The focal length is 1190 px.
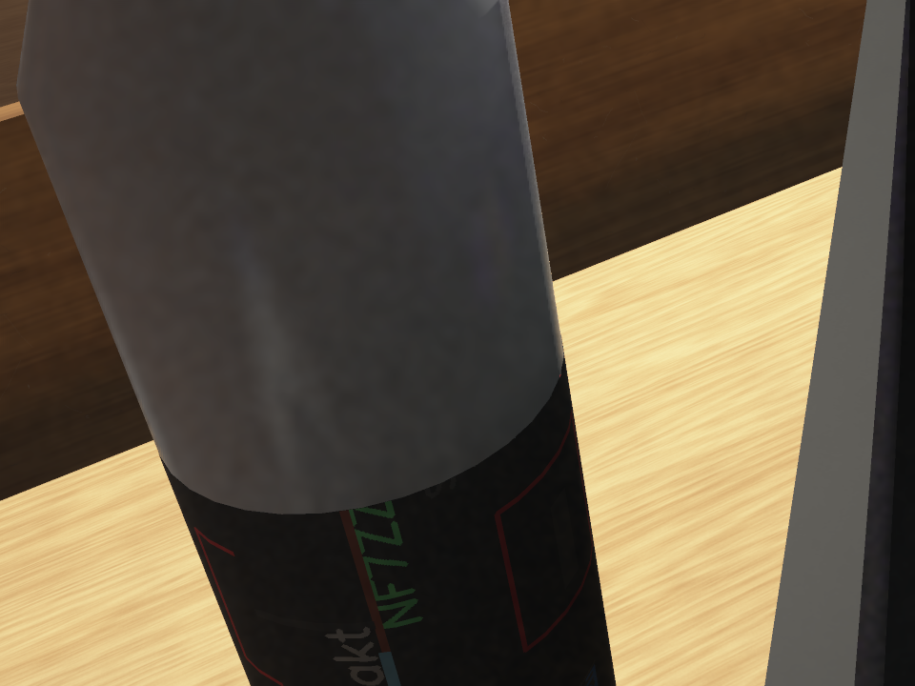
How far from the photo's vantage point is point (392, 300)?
7.77 inches

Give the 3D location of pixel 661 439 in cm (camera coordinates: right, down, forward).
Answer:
(8.0, 3.8, 46.6)

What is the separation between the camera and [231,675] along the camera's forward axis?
40.1cm

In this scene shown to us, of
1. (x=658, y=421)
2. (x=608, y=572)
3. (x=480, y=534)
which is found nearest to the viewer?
(x=480, y=534)

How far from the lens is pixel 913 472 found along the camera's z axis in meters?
0.421

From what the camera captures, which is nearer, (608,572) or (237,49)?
(237,49)

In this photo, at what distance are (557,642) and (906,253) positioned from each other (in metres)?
0.294

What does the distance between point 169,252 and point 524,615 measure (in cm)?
10.7

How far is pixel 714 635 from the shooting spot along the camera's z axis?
379 millimetres

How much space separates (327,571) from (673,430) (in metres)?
0.268

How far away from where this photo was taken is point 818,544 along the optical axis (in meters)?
0.169

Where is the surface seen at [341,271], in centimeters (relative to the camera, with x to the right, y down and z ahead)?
(-1.9, -1.2, 19.2)

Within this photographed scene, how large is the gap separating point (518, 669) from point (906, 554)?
19.3cm

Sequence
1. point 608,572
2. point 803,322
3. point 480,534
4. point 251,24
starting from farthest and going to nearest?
1. point 803,322
2. point 608,572
3. point 480,534
4. point 251,24

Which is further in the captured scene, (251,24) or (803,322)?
(803,322)

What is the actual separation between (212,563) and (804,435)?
0.123 metres

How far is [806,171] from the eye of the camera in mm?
700

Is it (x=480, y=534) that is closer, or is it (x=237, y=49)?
(x=237, y=49)

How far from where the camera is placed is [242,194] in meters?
0.183

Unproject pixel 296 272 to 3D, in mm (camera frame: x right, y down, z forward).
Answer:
(-26, -11, 190)

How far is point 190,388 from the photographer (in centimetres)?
20.9

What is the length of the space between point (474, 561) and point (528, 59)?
40.6 centimetres

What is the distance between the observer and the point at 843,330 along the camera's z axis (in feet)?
0.694
